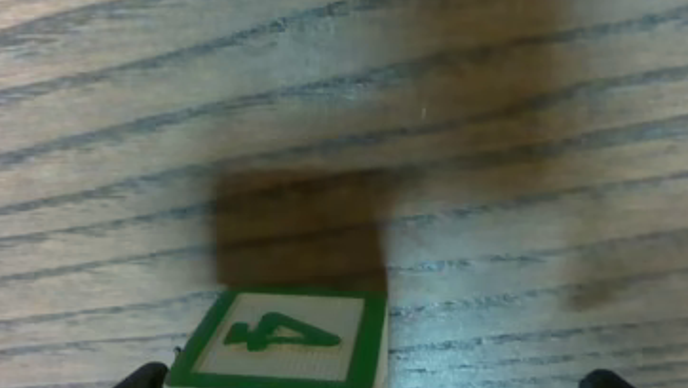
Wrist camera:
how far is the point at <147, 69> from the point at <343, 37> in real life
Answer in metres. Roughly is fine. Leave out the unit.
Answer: 0.03
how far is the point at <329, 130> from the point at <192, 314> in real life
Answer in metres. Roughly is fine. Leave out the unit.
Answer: 0.05
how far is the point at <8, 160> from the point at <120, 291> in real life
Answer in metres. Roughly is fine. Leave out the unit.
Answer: 0.03
